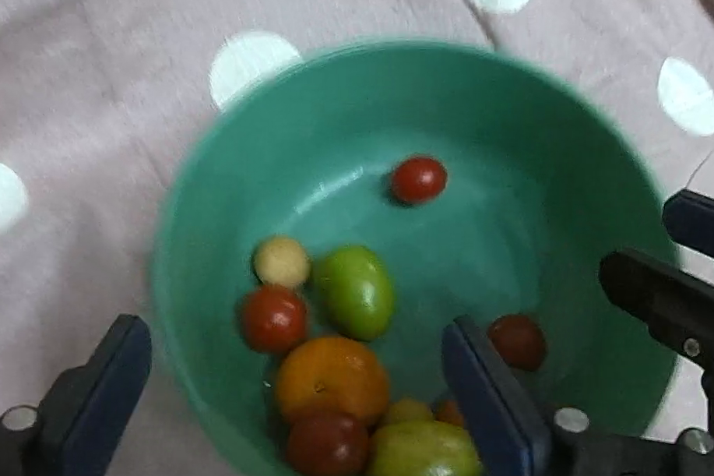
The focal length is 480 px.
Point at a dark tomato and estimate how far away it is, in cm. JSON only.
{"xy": [328, 444], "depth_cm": 14.7}
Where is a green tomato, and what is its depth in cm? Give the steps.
Pixel: (353, 292)
Edges: (335, 248), (377, 338)
Size in the image = sqrt((377 - 335)^2 + (338 - 248)^2) = 99 px
Real size ≈ 4.4 cm
Depth = focal length * real size / size in the image = 480 * 4.4 / 99 = 21.3 cm
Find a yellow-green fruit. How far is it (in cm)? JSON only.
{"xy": [423, 460], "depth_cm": 14.2}
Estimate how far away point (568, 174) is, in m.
0.215
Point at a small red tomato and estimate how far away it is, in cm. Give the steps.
Pixel: (418, 180)
Edges: (388, 194), (445, 166)
Size in the image = sqrt((445 - 388)^2 + (194 - 166)^2) = 64 px
Real size ≈ 3.4 cm
Depth = focal length * real size / size in the image = 480 * 3.4 / 64 = 25.5 cm
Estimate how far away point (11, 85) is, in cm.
24.6
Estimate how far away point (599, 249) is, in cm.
19.8
